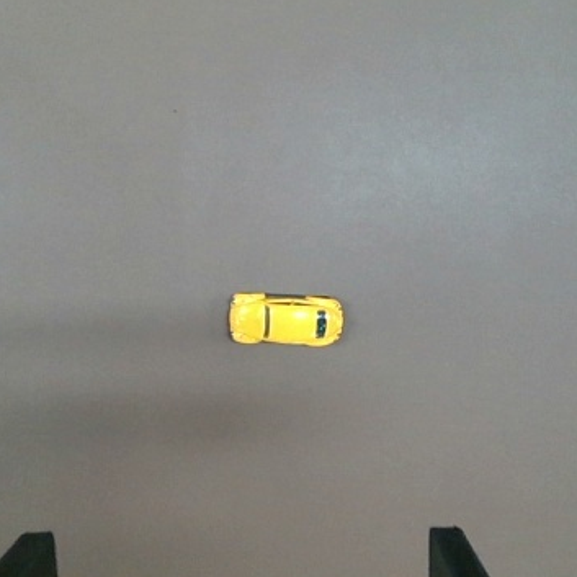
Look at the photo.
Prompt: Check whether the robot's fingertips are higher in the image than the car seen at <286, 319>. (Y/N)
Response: N

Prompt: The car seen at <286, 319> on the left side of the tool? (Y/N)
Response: N

